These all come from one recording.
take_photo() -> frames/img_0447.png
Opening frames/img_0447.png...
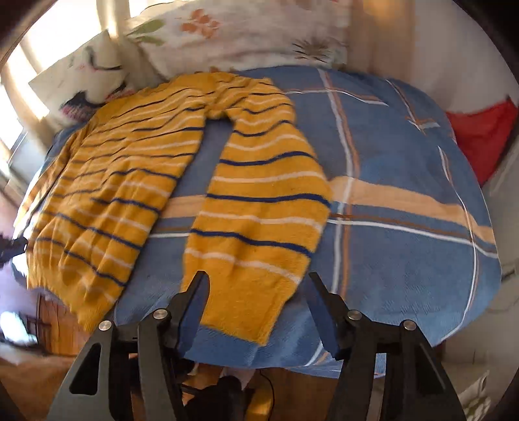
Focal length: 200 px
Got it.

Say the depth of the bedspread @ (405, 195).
approx. 0.168 metres

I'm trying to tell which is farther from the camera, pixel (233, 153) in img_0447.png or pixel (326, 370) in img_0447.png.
pixel (233, 153) in img_0447.png

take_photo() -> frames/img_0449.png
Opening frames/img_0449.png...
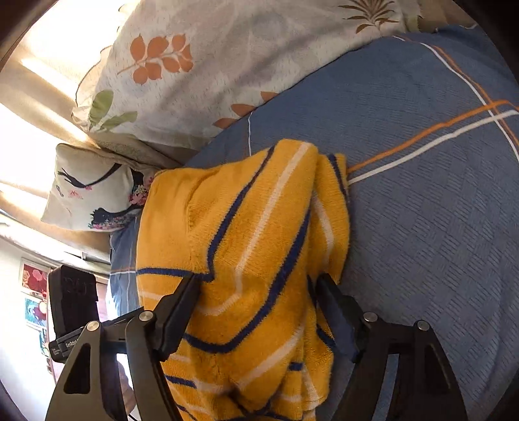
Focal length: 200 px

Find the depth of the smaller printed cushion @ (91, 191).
approx. 0.285 metres

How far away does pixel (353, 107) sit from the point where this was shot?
approx. 0.127 metres

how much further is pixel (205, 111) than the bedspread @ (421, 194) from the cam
approx. 0.145 metres

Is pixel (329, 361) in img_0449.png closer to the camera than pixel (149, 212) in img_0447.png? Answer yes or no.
yes

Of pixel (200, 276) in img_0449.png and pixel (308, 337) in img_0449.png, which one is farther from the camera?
pixel (200, 276) in img_0449.png

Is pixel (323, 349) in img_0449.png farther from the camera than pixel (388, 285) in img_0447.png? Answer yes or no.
no

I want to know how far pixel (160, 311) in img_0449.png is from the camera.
approx. 0.080 metres

